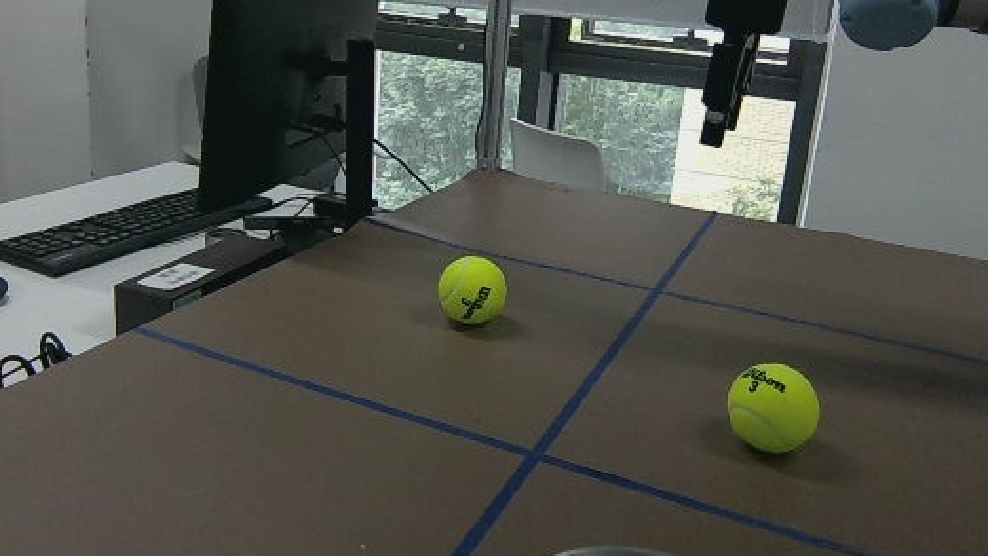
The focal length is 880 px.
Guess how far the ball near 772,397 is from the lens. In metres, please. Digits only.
0.67

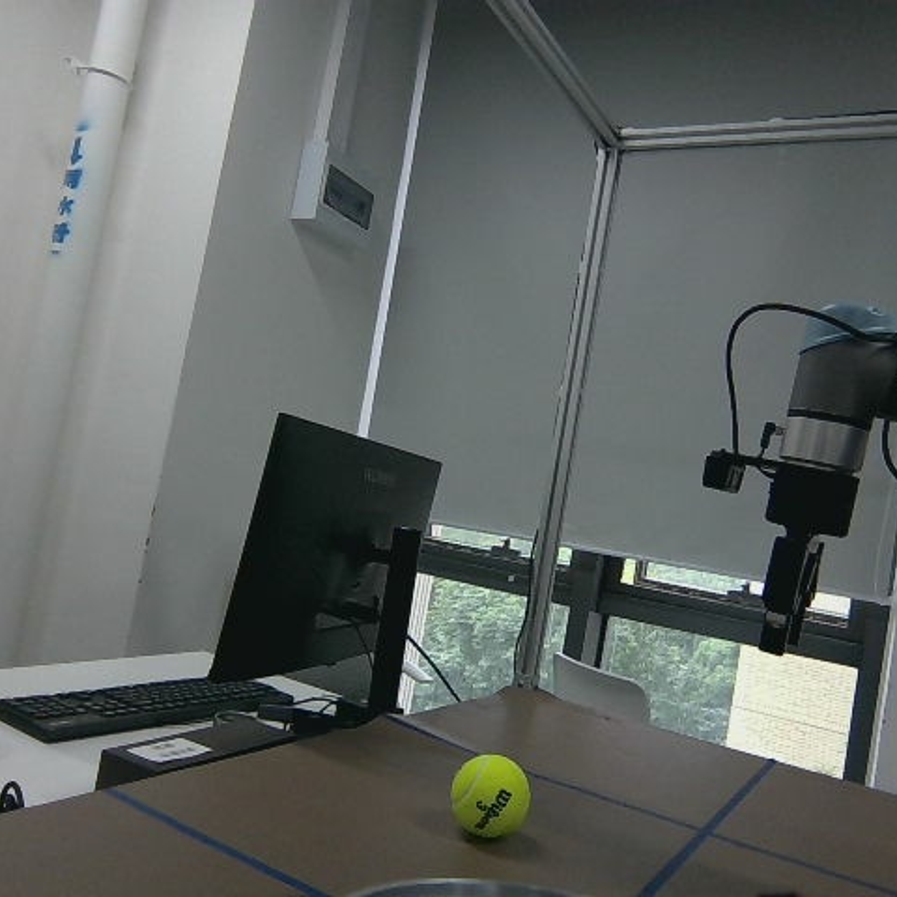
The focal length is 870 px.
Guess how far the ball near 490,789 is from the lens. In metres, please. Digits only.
0.73

